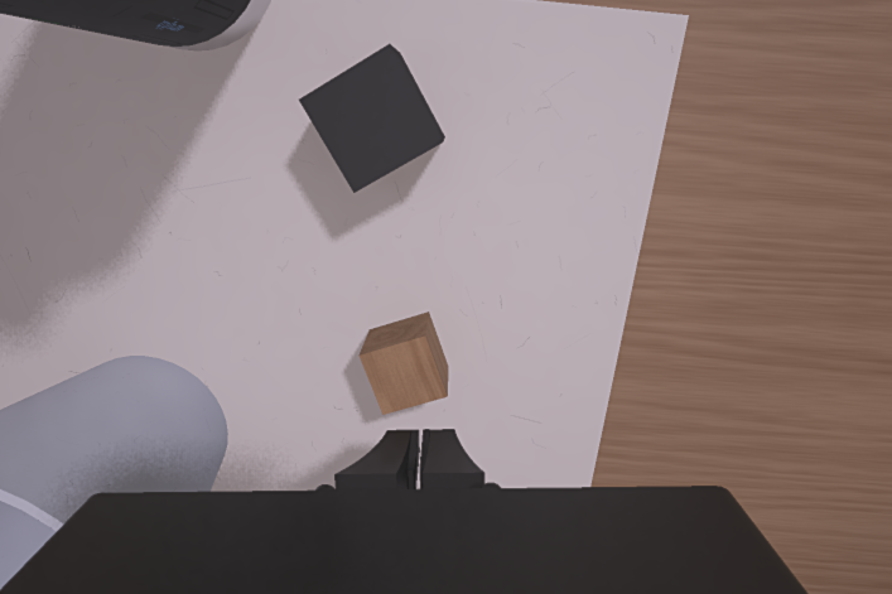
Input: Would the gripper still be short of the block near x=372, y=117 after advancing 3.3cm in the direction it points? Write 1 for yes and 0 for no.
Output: 0
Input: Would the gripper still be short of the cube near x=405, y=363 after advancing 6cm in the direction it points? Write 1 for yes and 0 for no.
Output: 0
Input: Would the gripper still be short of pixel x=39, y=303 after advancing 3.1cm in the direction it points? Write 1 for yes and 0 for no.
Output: 1
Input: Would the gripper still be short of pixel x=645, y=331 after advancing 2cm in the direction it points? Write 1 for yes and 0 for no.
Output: 1
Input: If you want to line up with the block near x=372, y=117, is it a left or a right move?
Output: Confirmed: left.
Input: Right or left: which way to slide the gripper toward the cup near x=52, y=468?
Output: The cup near x=52, y=468? left.
